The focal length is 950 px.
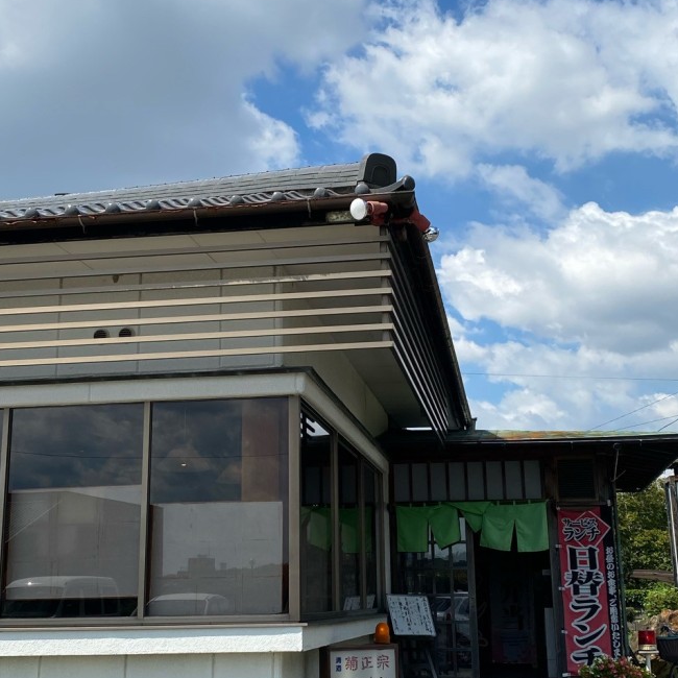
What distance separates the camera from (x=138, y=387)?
7.32 meters

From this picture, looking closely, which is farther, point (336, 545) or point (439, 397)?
point (439, 397)

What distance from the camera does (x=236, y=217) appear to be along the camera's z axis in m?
6.79

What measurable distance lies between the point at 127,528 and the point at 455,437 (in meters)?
6.44

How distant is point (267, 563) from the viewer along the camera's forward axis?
7.00 metres

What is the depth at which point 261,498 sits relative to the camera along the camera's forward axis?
7111 mm

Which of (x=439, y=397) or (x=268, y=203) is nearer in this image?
(x=268, y=203)

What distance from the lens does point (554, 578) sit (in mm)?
12873

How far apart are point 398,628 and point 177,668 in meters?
5.32

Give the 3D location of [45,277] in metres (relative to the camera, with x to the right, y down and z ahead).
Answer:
(-2.24, -0.46, 7.27)

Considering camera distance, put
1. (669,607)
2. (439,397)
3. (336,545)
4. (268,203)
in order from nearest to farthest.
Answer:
(268,203), (336,545), (439,397), (669,607)

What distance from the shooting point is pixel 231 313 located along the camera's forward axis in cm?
753

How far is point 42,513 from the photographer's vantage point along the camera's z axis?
7291 mm

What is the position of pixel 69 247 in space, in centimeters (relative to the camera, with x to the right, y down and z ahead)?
(-205, -69, 726)

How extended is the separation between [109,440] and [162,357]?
0.79 metres

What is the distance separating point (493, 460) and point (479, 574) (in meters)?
3.67

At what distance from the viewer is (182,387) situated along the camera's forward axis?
7266 millimetres

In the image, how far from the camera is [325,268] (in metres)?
7.12

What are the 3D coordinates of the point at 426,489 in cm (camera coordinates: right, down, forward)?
(119, 207, 1309)

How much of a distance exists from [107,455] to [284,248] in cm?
209

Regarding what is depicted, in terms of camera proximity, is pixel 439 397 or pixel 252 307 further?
pixel 439 397

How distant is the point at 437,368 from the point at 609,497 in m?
3.95

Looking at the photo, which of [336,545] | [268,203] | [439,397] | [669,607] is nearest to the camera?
[268,203]
